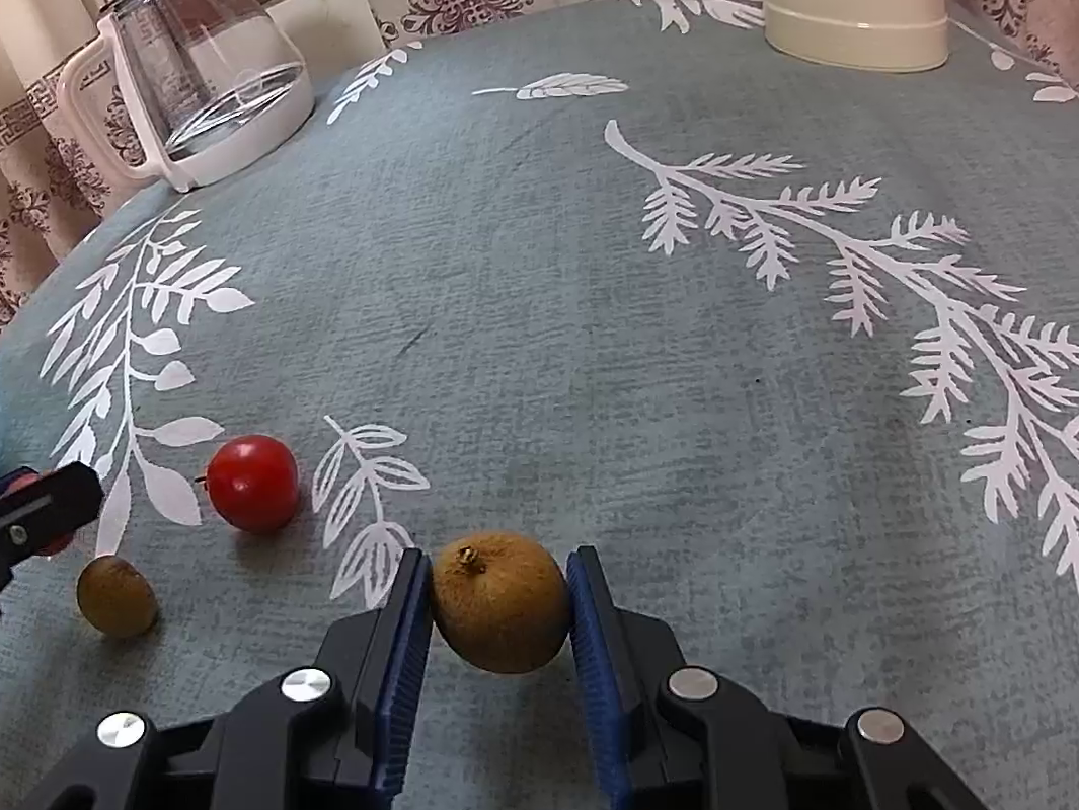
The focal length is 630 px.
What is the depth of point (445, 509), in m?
0.17
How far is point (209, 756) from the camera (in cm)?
6.3
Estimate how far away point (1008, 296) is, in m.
0.15
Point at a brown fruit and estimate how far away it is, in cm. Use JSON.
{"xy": [502, 591], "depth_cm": 10.5}
